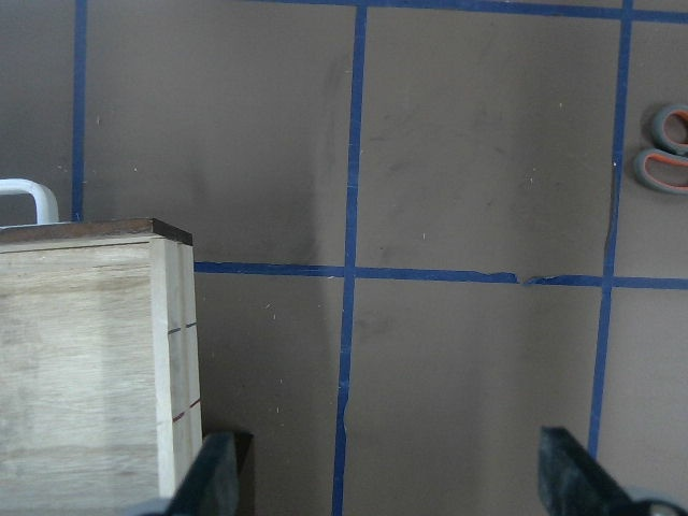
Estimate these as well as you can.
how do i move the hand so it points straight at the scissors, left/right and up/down Right 27.9cm, then up 12.5cm
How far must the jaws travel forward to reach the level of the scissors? 30.4cm
